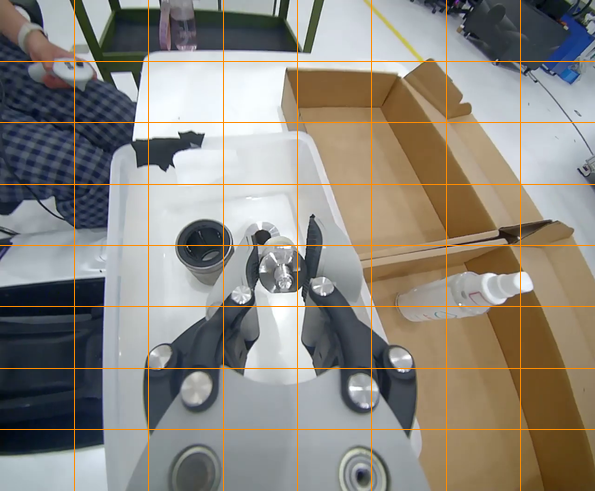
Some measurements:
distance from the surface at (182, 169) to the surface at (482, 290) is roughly 305 millimeters
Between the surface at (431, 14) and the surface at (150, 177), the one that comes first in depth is the surface at (150, 177).
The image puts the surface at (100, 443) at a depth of 345 millimeters.
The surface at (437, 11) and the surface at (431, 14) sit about 367 millimeters from each other.
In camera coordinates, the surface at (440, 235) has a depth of 325 millimeters.
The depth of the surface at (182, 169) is 240 millimeters.
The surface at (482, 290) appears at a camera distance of 171 millimeters.
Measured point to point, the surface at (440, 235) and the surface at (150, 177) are 394 millimeters apart.
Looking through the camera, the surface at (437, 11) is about 2936 millimeters away.
